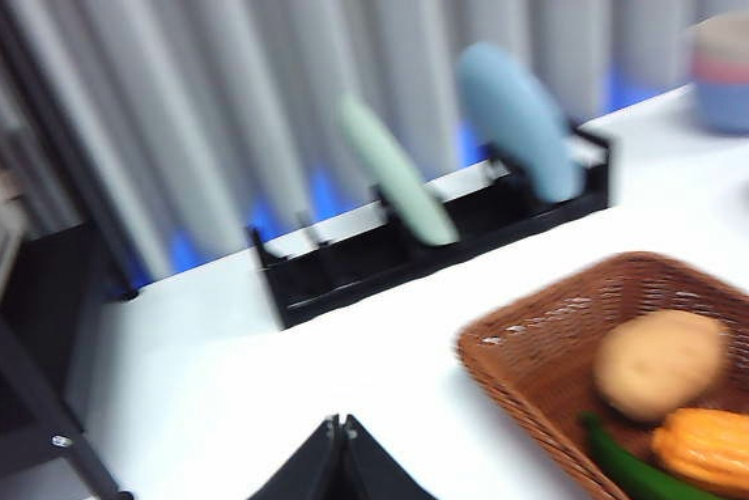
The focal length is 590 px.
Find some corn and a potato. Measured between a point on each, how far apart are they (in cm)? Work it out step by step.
Corn: pixel (709, 449), depth ≈ 34.6 cm
Potato: pixel (658, 363), depth ≈ 40.6 cm
Offset in the image plane ≈ 4.5 cm
Depth offset = 40.6 − 34.6 = 6.0 cm
Straight-line distance = √(offset in the image plane² + depth offset²) = √(4.5² + 6.0²) = 7.5 cm
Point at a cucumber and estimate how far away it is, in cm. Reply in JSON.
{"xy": [664, 491], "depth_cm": 35.0}
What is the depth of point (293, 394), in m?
0.569
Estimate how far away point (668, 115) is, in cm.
86.9
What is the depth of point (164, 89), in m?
0.724
